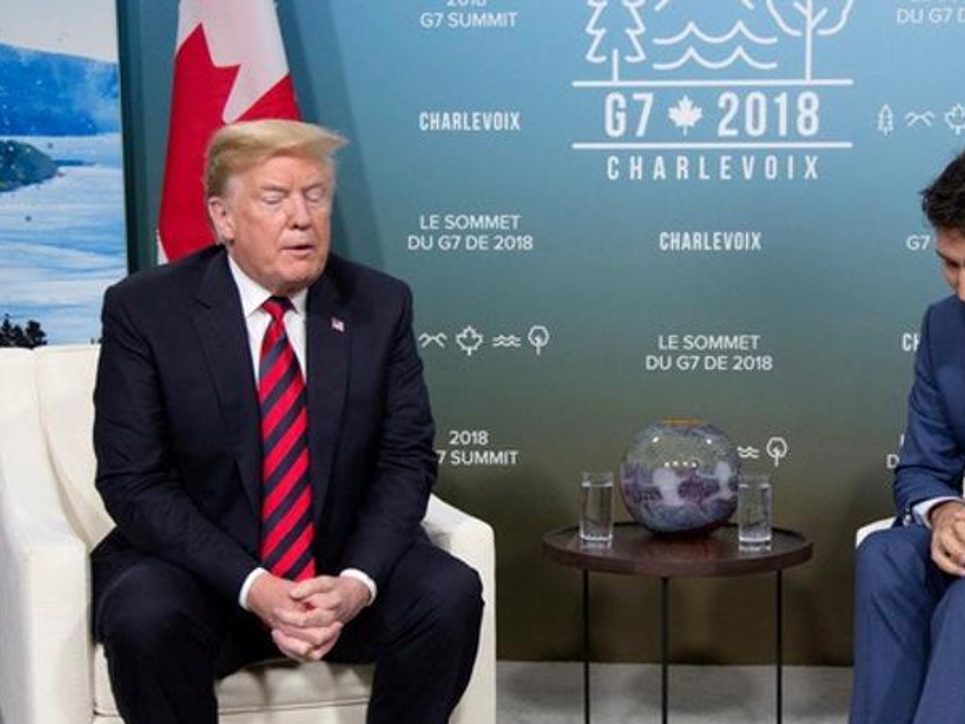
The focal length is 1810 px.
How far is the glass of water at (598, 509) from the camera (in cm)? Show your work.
Edge pixels: (597, 472), (595, 545)
Real size ≈ 14.9 cm
Size in pixels = √((597 − 595)² + (545 − 472)²) = 73 px
Distance from the camera = focal length × real size ÷ size in pixels = 1810 × 14.9 ÷ 73 = 369.4 cm
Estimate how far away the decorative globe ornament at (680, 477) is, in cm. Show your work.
Edge pixels: (619, 475), (740, 475)
Real size ≈ 24.9 cm
Size in pixels = 740 − 619 = 121 px
Distance from the camera = focal length × real size ÷ size in pixels = 1810 × 24.9 ÷ 121 = 372.5 cm
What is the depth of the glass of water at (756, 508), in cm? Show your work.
Edge pixels: (754, 474), (754, 550)
Real size ≈ 15.3 cm
Size in pixels = 550 − 474 = 76 px
Distance from the camera = focal length × real size ÷ size in pixels = 1810 × 15.3 ÷ 76 = 364.4 cm
